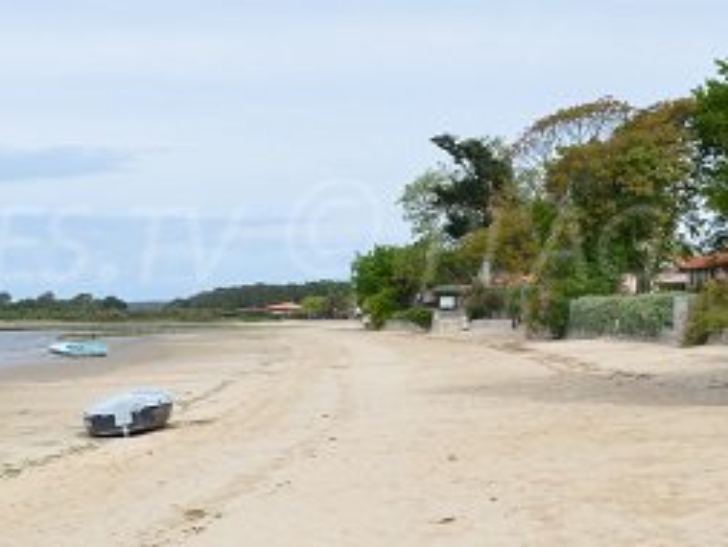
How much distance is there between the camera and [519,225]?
63989 millimetres

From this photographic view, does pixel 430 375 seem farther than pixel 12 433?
Yes

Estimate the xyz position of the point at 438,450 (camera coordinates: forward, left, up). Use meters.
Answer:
(13.29, -0.84, -1.97)

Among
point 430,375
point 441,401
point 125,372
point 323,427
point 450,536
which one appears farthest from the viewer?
point 125,372

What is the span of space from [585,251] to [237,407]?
1119 inches

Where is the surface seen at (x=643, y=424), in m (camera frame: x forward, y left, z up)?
(14.66, -3.45, -1.87)

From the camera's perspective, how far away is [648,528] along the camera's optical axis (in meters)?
8.34

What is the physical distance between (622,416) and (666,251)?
35211 millimetres

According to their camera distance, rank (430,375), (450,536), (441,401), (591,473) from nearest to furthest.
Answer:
(450,536)
(591,473)
(441,401)
(430,375)

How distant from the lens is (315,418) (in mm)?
18988

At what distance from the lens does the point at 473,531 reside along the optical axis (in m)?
8.64

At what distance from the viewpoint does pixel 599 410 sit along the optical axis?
666 inches

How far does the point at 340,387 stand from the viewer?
26778 millimetres

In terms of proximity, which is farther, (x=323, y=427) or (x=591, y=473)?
(x=323, y=427)

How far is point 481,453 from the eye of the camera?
1278 centimetres

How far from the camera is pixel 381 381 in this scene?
1103 inches

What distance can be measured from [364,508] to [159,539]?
1672mm

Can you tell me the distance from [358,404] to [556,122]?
4526cm

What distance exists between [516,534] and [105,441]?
35.6ft

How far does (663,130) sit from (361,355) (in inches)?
601

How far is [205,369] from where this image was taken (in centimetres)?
4105

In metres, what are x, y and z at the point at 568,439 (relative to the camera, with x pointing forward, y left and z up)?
(13.61, -2.34, -1.89)
